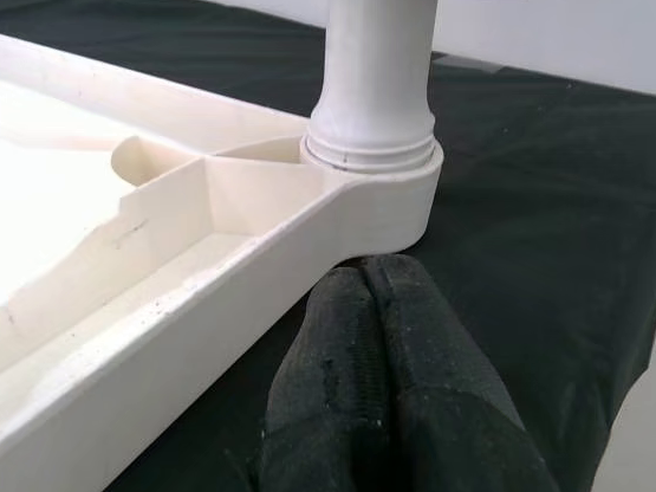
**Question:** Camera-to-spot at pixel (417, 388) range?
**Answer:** Close to 6.1cm.

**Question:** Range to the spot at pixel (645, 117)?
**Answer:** I'd estimate 41.3cm.

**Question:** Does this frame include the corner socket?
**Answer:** Yep.

